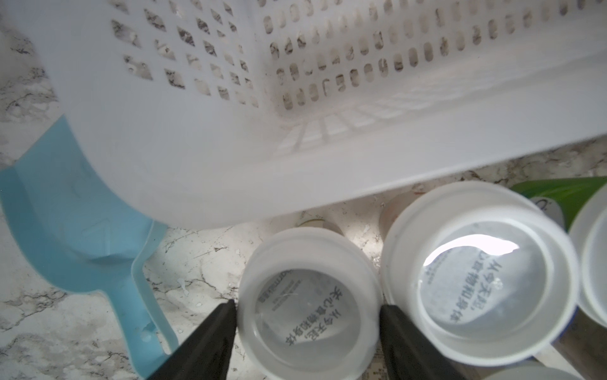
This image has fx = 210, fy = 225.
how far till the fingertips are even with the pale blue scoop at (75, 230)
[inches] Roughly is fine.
Projected onto the approach axis, the distance from the fingertips to the pale blue scoop at (75, 230) comes to 3in.
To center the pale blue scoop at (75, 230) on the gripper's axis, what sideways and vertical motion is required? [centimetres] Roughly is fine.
To center the pale blue scoop at (75, 230) on the tool axis, the gripper moves 20cm to the left and 2cm down.
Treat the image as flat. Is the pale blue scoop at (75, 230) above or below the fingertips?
In the image, the pale blue scoop at (75, 230) is above the fingertips.
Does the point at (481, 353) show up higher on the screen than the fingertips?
No.
